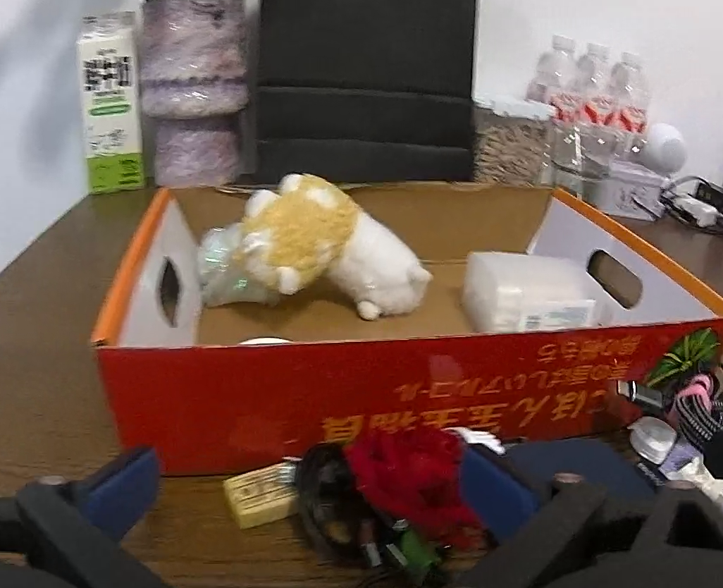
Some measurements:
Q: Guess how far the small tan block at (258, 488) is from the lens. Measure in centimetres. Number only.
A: 20.5
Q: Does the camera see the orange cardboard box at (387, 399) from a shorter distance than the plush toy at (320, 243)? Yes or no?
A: Yes.
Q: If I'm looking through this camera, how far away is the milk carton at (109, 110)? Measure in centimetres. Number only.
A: 57.3
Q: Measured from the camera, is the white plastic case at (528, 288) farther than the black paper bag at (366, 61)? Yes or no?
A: No.
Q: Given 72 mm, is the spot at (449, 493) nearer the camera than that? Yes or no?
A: No.
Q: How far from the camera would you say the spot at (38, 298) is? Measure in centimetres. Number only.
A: 36.2
